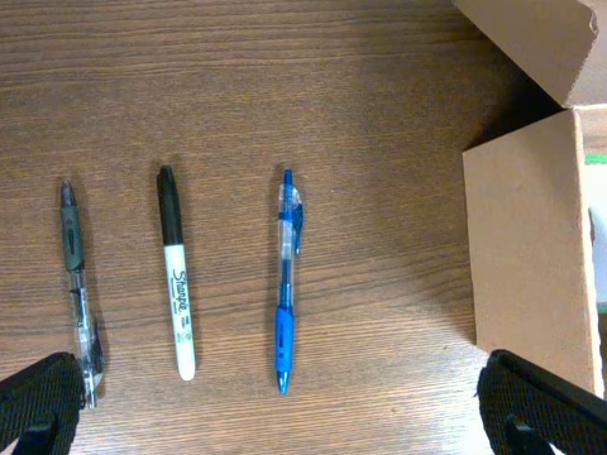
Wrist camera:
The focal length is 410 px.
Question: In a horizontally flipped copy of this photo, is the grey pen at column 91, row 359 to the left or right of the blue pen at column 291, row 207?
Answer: Right

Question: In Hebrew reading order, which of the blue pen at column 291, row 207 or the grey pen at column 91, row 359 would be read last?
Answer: The grey pen

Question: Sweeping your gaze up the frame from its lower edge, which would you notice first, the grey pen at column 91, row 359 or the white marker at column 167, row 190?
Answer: The grey pen

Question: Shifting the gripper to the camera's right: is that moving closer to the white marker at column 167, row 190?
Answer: No

